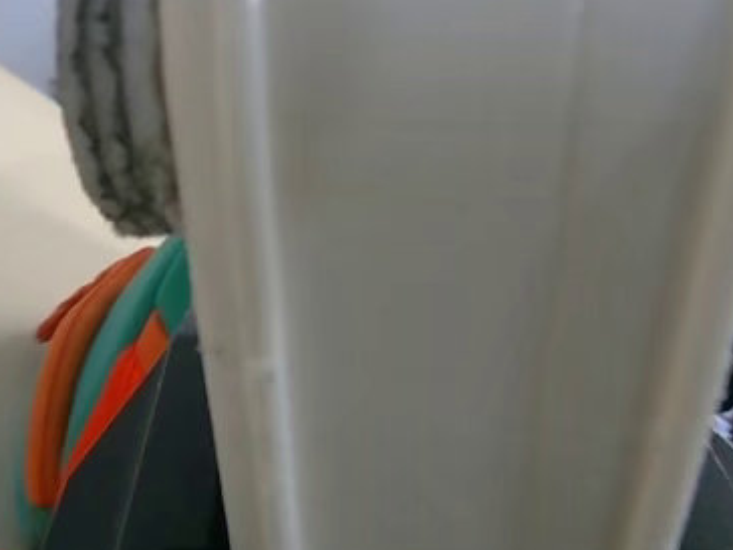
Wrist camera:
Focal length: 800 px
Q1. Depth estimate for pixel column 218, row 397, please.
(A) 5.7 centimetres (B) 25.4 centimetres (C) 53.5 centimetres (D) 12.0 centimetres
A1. (A)

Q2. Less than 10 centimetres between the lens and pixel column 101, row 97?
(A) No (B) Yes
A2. (B)

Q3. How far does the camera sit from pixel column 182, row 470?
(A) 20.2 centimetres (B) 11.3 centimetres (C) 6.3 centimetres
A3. (C)

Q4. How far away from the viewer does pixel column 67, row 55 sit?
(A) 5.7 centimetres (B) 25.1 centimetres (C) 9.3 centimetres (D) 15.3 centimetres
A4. (A)

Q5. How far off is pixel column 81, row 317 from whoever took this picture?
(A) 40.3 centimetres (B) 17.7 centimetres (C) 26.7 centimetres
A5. (C)

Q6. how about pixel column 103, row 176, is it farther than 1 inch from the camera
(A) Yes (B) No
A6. (A)

